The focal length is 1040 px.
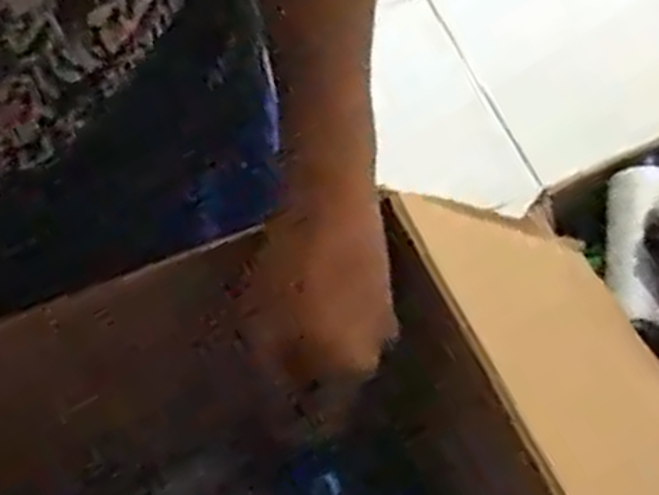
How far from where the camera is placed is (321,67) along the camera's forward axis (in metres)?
0.43

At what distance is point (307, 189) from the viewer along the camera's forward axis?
0.44 meters

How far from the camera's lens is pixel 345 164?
1.437ft

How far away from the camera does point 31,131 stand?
0.37m

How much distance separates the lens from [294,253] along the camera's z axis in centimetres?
45.4

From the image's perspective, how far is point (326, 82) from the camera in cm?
43.1

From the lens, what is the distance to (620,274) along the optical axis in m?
0.62

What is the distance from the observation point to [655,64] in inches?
60.56
